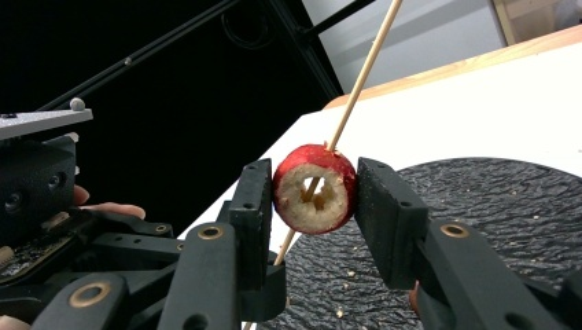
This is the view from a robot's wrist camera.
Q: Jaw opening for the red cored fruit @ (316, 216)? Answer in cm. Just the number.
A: 2.5
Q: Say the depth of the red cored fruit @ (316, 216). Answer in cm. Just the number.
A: 8.8
